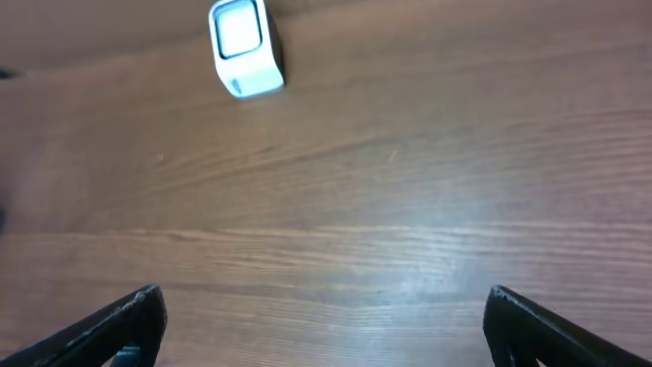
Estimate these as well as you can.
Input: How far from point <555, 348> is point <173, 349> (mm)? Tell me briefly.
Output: The direct distance between point <173, 349> and point <555, 348> works out to 453 mm.
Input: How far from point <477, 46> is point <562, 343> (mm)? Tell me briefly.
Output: The direct distance between point <562, 343> and point <477, 46> works out to 451 mm.
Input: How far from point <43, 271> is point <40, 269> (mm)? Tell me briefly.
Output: The direct distance between point <40, 269> and point <43, 271> works out to 9 mm.
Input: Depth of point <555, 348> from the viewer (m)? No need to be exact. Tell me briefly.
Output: Looking through the camera, point <555, 348> is about 0.07 m away.
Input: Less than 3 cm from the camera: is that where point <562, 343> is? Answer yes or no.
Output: No
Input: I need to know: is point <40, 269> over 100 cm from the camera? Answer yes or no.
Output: No
